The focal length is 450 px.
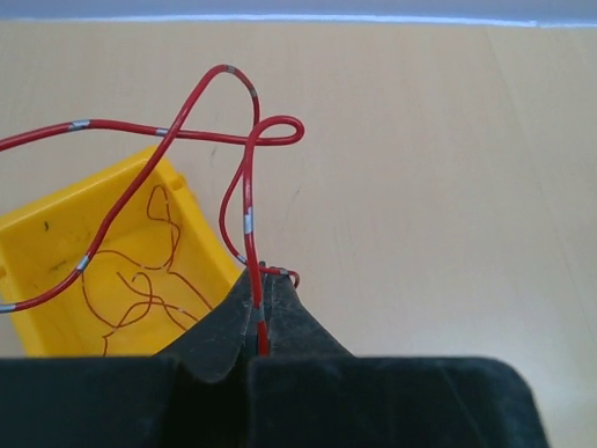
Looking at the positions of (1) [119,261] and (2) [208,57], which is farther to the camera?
(2) [208,57]

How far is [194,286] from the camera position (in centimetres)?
32.7

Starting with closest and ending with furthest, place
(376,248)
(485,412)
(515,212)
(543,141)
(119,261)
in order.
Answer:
(485,412) < (119,261) < (376,248) < (515,212) < (543,141)

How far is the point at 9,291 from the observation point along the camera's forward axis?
0.798 ft

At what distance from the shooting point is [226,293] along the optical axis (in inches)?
10.45

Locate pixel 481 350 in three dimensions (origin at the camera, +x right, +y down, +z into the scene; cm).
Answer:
(13.4, 9.2, 33.3)

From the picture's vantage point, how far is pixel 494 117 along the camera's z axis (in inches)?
16.90

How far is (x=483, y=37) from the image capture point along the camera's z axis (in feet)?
1.557

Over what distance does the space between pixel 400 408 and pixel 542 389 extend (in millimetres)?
353

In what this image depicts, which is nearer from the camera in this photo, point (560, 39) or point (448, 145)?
point (448, 145)

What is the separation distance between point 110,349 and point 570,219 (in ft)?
1.250

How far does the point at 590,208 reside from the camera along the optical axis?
0.395 metres

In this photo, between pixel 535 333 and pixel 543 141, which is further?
pixel 543 141

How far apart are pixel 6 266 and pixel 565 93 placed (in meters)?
0.499

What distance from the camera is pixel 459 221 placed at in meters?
0.377

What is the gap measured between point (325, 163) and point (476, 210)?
13.2 centimetres

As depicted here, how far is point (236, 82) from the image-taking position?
1.374 ft

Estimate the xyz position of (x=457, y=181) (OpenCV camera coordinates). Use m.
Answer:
(0.137, -0.037, 0.394)

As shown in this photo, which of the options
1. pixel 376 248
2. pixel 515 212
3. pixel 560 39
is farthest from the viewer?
pixel 560 39

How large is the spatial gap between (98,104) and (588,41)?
503 millimetres

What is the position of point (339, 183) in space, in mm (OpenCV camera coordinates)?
(34, -34, 382)

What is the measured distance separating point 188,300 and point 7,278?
0.116 metres

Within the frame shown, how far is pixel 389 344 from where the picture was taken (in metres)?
0.328
